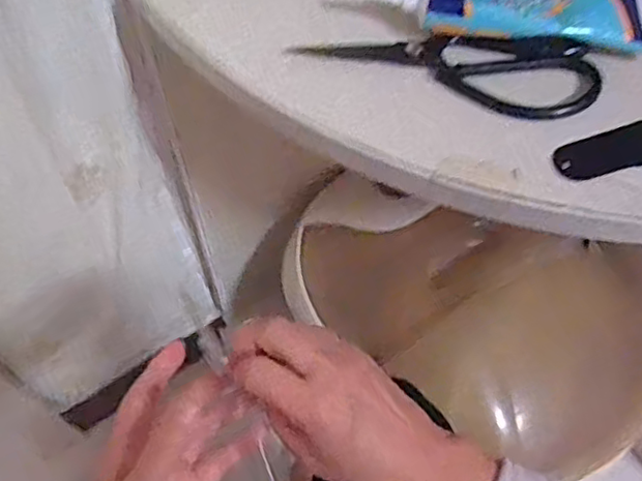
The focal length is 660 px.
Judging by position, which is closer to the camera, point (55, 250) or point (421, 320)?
point (55, 250)

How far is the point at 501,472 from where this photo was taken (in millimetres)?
378

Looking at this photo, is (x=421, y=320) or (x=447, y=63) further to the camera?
(x=421, y=320)

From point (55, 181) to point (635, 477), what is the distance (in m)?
0.869

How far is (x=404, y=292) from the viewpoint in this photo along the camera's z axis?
77.3 centimetres

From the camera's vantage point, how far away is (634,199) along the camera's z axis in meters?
0.367

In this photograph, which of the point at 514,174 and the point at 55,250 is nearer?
the point at 514,174

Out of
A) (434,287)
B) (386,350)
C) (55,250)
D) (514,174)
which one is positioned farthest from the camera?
(386,350)

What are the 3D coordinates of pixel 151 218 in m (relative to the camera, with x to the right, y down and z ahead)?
(-0.177, -0.023, 0.698)

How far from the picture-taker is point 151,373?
15.86 inches

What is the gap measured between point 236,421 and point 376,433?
10.0 centimetres

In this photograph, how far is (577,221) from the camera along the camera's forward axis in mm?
366

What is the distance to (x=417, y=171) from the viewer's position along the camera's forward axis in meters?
0.378

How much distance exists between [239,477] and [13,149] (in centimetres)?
35.6

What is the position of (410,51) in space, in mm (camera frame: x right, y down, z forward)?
(57, -120, 411)

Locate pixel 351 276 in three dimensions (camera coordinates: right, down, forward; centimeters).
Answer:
(4.0, 4.5, 82.8)

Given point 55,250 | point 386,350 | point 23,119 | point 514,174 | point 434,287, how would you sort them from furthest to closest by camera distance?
point 386,350 > point 434,287 > point 55,250 > point 23,119 > point 514,174

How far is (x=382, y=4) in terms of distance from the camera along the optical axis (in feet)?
1.361

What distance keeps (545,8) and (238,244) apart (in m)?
0.526

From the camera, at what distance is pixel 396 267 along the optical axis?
770mm

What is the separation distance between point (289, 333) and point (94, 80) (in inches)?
11.00

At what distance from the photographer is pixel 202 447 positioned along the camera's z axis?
40.5 cm

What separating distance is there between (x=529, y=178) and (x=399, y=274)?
40.3cm
